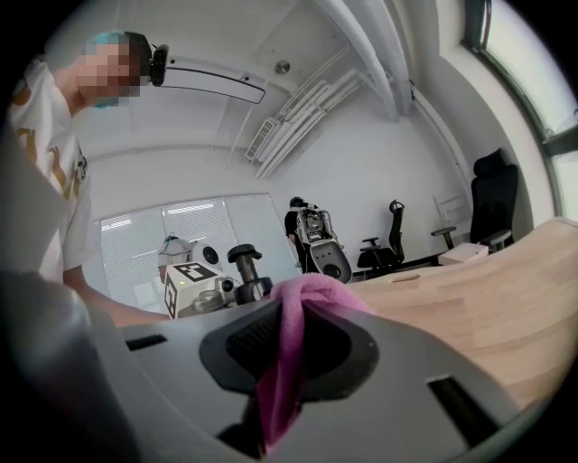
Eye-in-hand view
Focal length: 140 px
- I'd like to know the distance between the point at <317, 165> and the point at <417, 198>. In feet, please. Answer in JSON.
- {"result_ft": 5.6}
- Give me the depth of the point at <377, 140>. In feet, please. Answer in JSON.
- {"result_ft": 5.1}
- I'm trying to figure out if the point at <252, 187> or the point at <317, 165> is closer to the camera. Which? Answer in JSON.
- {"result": "point at <317, 165>"}
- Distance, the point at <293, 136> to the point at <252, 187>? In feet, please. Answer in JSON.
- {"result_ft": 4.4}
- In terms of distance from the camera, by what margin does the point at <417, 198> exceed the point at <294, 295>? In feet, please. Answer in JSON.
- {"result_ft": 4.2}
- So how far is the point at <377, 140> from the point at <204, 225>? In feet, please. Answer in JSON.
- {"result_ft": 9.8}
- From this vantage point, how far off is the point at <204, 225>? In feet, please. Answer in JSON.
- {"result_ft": 6.8}
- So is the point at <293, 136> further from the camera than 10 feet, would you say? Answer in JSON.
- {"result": false}
